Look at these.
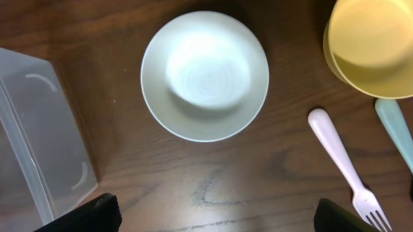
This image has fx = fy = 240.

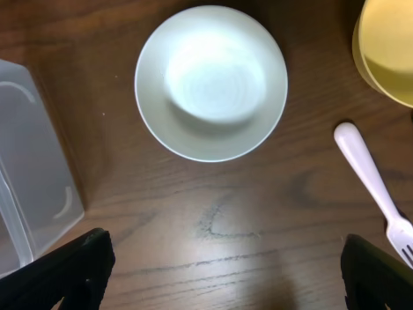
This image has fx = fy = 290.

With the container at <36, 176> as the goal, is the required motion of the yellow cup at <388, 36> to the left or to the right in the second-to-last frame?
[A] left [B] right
A

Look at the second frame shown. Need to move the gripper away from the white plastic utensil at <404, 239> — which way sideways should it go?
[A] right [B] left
B

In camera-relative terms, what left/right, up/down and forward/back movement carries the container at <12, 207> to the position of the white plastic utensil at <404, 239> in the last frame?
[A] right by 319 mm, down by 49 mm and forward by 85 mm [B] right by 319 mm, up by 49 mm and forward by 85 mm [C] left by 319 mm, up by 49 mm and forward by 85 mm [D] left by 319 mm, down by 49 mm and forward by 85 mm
A

